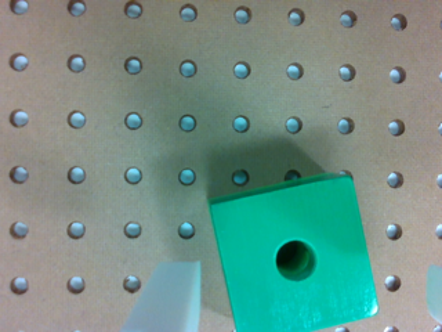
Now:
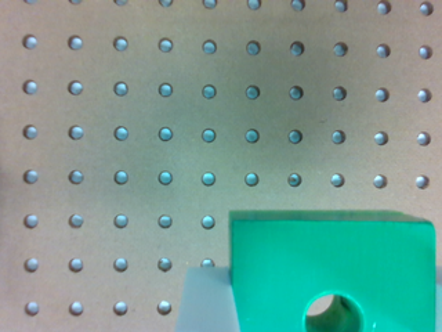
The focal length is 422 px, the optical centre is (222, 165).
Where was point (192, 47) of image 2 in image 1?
[167, 13]
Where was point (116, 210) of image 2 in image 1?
[71, 217]
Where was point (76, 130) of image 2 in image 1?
[19, 115]
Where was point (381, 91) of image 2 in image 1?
[395, 71]
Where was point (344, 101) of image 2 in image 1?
[353, 82]
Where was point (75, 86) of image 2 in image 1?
[18, 59]
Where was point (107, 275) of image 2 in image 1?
[58, 298]
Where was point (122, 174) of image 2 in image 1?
[78, 171]
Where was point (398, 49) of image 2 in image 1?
[416, 20]
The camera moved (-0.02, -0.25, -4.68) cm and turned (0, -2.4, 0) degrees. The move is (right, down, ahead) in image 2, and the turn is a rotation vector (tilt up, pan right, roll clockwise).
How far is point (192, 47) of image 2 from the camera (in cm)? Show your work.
Match in image 1: (167, 13)
Lens distortion: small
Corrected for the turn = (167, 13) rotated by (0, 2.4, 0) degrees = (185, 14)
Shift in y = 14 - 47 = -33 px
Pixels from centre = 14 - 165 = -151 px
Depth = (focal length · move down - pixels from centre · move ahead) / shift = (422 · (-0.25) - (-151) · (-4.68)) / (-33) = (-105.5 - 706.68) / (-33) = -812.18 / (-33) = 24.6 cm
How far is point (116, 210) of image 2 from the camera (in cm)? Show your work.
Match in image 1: (71, 217)
Lens distortion: small
Corrected for the turn = (71, 217) rotated by (0, 2.4, 0) degrees = (91, 216)
Shift in x = 91 - 116 = -25 px
Pixels from centre = 91 - 222 = -131 px
Depth = (focal length · move right - pixels from centre · move ahead) / shift = (422 · (-0.02) - (-131) · (-4.68)) / (-25) = (-8.44 - 613.08) / (-25) = -621.52 / (-25) = 24.9 cm
